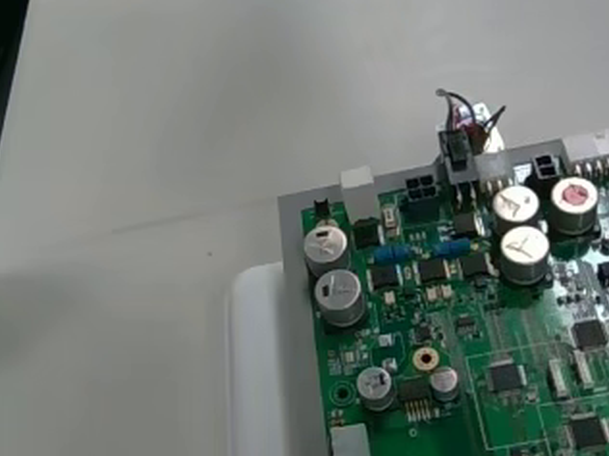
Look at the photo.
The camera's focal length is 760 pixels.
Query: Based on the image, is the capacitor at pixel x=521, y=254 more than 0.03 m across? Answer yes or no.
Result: No.
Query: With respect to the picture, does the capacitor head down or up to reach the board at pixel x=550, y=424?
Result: Down.
